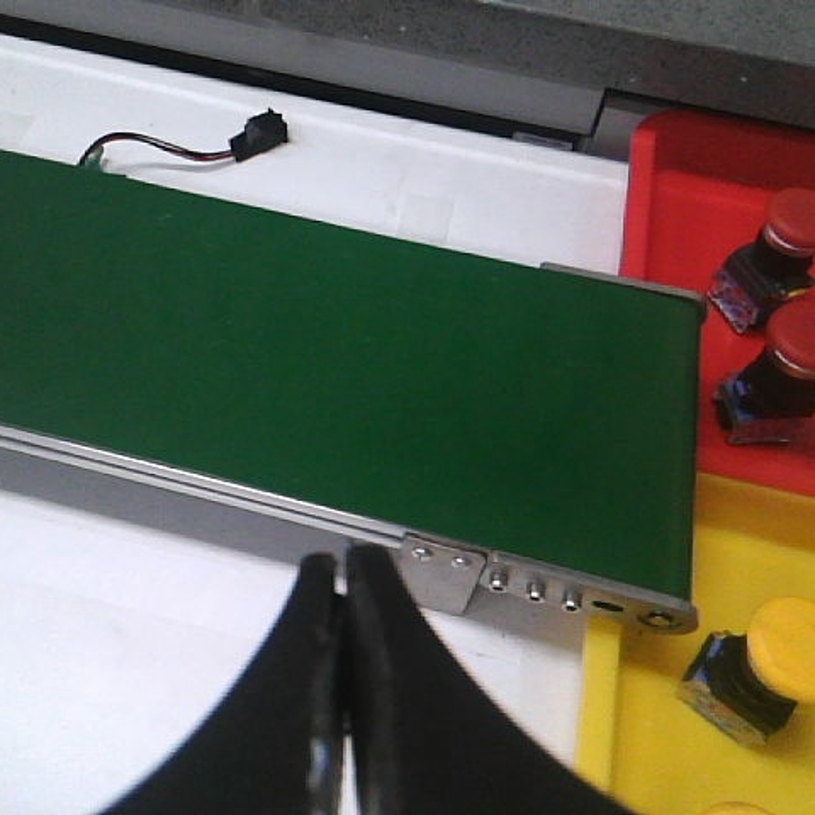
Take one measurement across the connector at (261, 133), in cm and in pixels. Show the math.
Real size ~ 3.9 cm
Opposite edges: (231, 148), (284, 122)
Apparent size = sqrt((284 - 231)**2 + (148 - 122)**2) = 59 px
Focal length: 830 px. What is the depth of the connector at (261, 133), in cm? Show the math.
Distance = focal length * real size / apparent size = 830 * 3.9 / 59 = 54.9 cm
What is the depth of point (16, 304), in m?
0.379
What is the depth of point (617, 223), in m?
0.517
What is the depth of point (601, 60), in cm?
48.4
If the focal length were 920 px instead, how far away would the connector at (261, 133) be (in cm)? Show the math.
Distance = focal length * real size / apparent size = 920 * 3.9 / 59 = 60.8 cm
